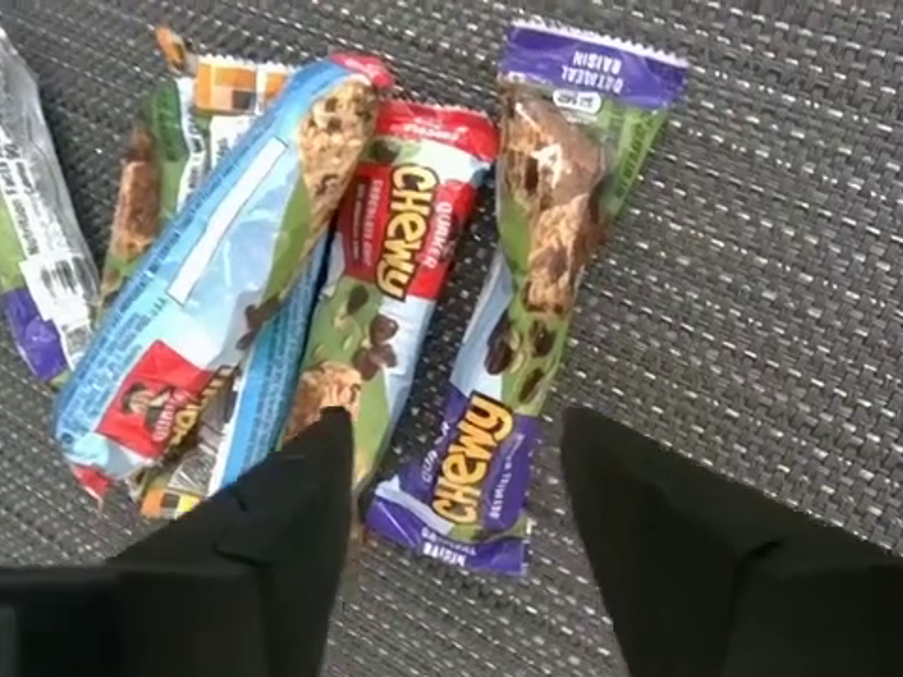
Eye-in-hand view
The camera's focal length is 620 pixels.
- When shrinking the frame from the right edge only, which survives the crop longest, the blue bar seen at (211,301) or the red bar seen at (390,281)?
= the blue bar
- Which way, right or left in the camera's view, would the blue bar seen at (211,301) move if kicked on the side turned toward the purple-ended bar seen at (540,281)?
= left
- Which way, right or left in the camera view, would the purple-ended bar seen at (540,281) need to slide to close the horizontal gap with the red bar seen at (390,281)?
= left
